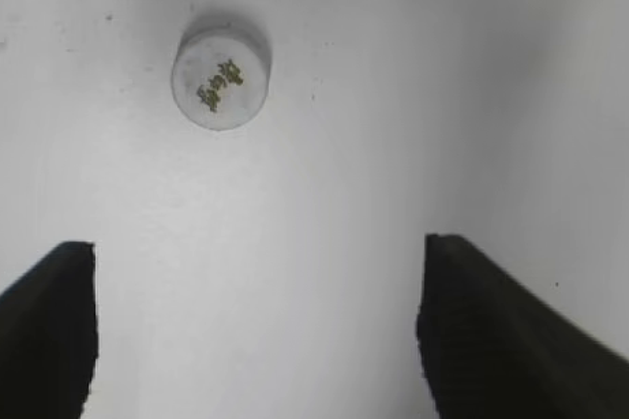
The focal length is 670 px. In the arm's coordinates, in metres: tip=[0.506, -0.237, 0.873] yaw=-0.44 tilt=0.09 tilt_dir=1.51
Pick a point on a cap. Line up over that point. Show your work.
Cap: pixel (221, 81)
Spot straight below the gripper: (267, 126)
Gap right in the image ≈ -0.013 m
Gap up in the image ≈ 0.017 m
Image right, in the arm's axes = (cos(yaw), sin(yaw)) = (cos(-0.44), sin(-0.44)) = (0.905, -0.426)
Image up, in the arm's axes = (-sin(yaw), cos(yaw)) = (0.426, 0.905)
Move = gap right · image right + gap up · image up = -0.013 · (0.905, -0.426) + 0.017 · (0.426, 0.905) = (-0.005, 0.021) m
New position = tip + move = (0.506, -0.237) + (-0.005, 0.021) = (0.501, -0.216) m
Length of the move = √((-0.005)² + 0.021²) = 0.022 m
Lined up already (within 0.02 m)? 0.022 ≥ 0.02, so no
